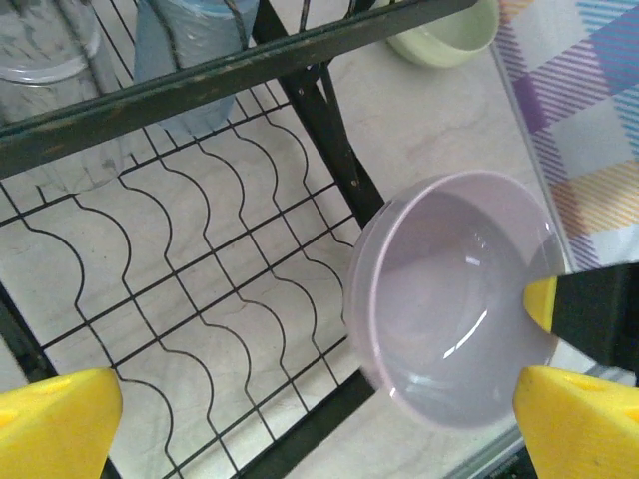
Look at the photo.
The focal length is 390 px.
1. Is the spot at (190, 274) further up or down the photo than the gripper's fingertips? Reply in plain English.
The spot at (190, 274) is further up in the photo.
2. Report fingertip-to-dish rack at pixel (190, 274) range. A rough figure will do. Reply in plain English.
27 cm from the fingertips.
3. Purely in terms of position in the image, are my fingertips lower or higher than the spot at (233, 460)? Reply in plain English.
In the image, the fingertips appear higher than the spot at (233, 460).
